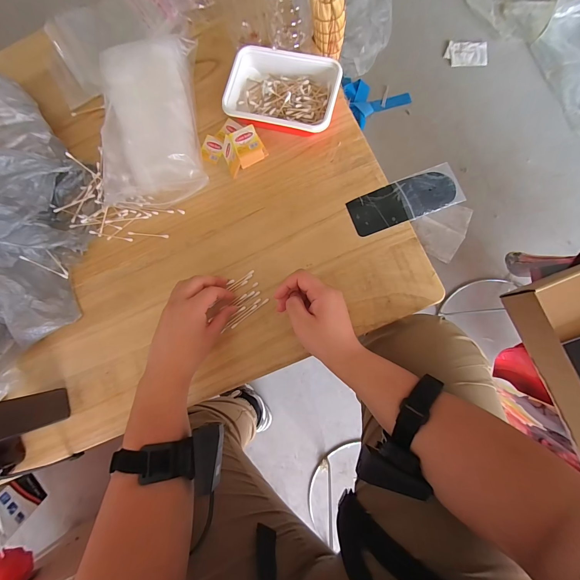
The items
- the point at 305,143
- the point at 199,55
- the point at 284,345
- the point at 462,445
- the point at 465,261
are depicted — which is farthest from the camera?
the point at 465,261

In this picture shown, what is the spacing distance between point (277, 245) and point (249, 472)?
0.362 meters

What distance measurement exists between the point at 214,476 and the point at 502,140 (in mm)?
1192

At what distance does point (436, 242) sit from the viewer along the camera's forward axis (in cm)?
89.9

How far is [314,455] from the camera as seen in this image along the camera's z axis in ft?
2.868

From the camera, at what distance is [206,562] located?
35.5cm

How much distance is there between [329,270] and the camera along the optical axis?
432 millimetres

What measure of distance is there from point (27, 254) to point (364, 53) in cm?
122.0

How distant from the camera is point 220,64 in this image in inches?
20.33

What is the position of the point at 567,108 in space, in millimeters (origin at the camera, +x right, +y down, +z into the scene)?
(893, -585, 928)

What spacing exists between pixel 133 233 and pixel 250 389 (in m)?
0.544

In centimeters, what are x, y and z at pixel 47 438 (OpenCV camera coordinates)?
(-38.4, 23.6, 45.7)

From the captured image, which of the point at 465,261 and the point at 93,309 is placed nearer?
the point at 93,309

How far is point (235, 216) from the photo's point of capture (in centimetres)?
45.7

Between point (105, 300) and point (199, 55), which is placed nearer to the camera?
point (105, 300)

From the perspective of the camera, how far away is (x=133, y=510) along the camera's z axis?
11.44 inches

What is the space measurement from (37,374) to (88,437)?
5.67 inches

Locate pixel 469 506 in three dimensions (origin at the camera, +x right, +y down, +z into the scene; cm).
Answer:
(17.0, 20.4, 27.2)

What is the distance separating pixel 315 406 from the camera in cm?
88.7

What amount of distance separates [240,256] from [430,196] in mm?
306

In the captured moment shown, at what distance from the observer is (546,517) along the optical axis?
0.796 feet

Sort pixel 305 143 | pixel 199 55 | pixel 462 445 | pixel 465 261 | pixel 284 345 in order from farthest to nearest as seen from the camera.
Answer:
pixel 465 261 > pixel 199 55 > pixel 305 143 > pixel 284 345 > pixel 462 445

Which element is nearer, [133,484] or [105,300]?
[133,484]
